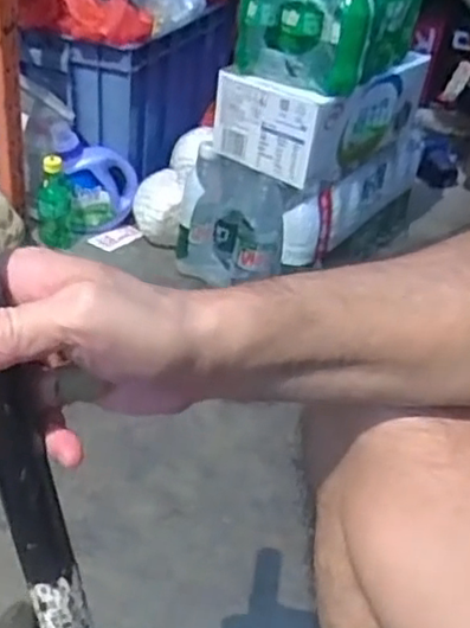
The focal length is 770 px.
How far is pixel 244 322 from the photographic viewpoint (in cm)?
32.1

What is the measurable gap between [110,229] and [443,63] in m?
1.314

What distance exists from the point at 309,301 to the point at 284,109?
867 millimetres

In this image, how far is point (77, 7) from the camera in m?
1.383

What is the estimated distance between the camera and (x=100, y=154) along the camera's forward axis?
58.09 inches

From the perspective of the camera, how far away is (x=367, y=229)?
4.952 feet

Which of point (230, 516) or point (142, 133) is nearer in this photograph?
point (230, 516)

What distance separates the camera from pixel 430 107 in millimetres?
2396

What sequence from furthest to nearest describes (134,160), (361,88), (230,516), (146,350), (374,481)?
(134,160)
(361,88)
(230,516)
(374,481)
(146,350)

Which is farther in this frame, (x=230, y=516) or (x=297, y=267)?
(x=297, y=267)

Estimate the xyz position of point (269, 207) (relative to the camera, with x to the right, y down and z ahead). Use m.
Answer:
(0.052, -0.165, 1.254)

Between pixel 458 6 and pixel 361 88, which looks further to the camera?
pixel 458 6

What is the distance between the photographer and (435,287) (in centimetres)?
35.8

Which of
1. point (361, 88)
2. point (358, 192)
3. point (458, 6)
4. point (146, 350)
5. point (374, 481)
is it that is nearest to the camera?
point (146, 350)

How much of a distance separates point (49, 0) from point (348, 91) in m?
0.604

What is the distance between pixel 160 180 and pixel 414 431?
114.5cm

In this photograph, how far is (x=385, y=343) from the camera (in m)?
0.350

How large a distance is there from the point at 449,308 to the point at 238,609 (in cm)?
56.4

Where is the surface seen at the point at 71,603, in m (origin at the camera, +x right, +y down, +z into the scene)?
(-0.075, 0.133, 0.337)

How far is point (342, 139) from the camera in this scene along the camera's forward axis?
1.235 metres

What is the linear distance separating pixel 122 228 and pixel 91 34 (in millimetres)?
350

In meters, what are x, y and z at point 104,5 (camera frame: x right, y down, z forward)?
(-0.231, -0.536, 1.391)

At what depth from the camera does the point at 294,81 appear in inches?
45.19
